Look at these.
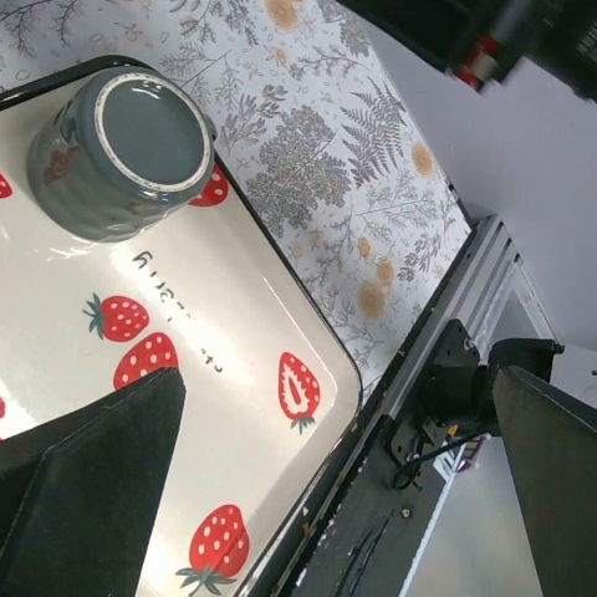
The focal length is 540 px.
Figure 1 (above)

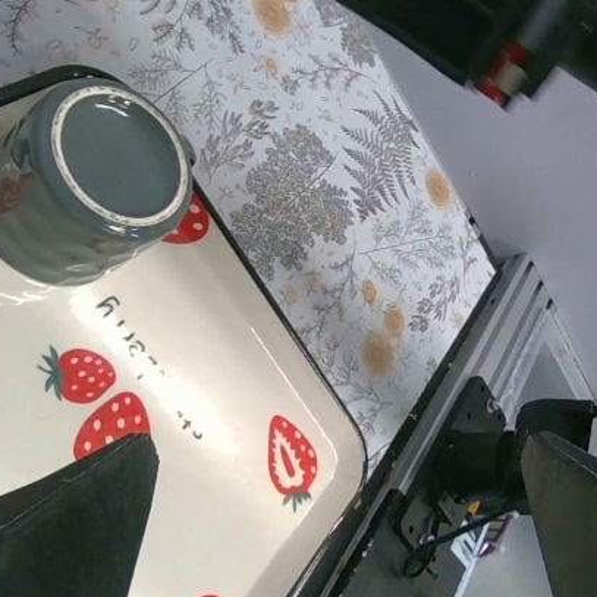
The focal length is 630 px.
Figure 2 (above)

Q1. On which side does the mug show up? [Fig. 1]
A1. left

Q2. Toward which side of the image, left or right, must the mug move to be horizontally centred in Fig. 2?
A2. right

